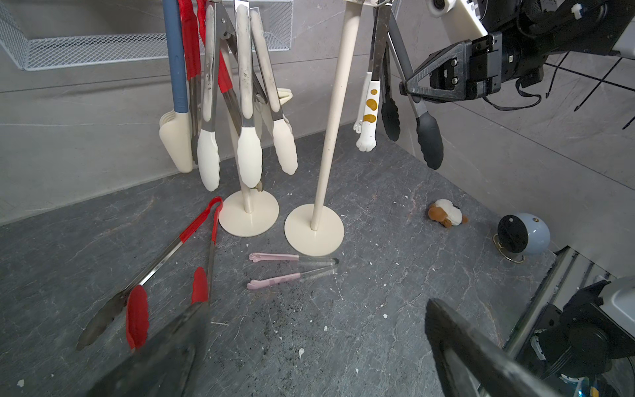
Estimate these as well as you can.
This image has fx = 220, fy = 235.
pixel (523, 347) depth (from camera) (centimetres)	38.8
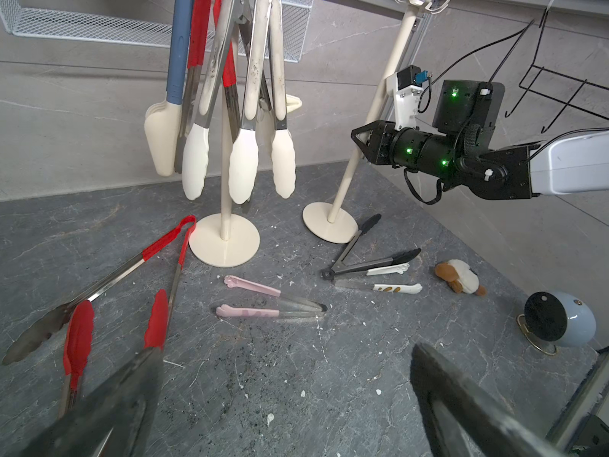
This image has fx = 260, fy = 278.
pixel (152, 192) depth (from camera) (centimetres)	55.3
